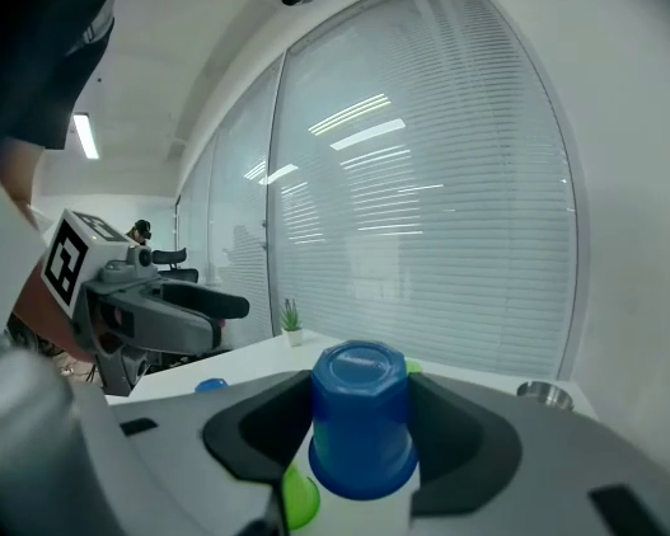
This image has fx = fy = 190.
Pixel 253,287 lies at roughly 39.1 inches from the camera.
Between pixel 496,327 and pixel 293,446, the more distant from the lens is pixel 496,327.
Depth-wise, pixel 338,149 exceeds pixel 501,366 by 11.2 inches.
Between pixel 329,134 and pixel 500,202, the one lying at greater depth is pixel 329,134.
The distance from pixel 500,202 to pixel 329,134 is 23.8 inches.
